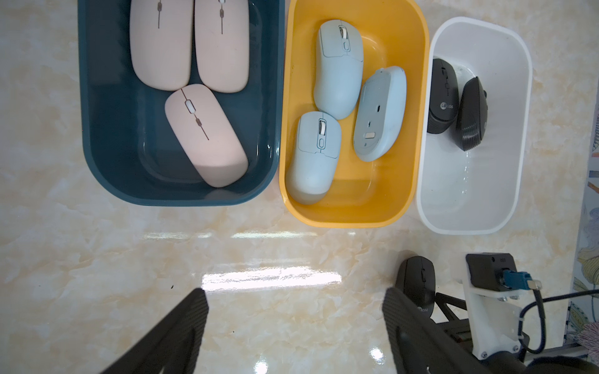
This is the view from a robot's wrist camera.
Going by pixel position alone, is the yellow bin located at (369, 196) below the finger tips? No.
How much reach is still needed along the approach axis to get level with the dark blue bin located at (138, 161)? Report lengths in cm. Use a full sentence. Along the tool axis, the dark blue bin located at (138, 161) sits beyond the tool tip by 15.4 cm.
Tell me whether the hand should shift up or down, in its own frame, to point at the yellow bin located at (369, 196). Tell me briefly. The gripper should go down.
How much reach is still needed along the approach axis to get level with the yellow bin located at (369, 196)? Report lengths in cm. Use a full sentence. Along the tool axis, the yellow bin located at (369, 196) sits beyond the tool tip by 19.6 cm.
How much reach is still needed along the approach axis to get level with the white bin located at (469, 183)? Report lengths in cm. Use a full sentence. Along the tool axis, the white bin located at (469, 183) sits beyond the tool tip by 23.8 cm.
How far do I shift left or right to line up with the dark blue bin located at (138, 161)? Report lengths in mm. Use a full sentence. Laterally, the dark blue bin located at (138, 161) lies away from the gripper tips by 175 mm left.
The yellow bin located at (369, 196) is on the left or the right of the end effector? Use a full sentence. To line up with the yellow bin located at (369, 196), the gripper must shift right.
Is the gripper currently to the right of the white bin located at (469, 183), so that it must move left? no
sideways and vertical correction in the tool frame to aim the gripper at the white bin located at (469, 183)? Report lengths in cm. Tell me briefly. Move the gripper 27.7 cm right and 6.5 cm down.
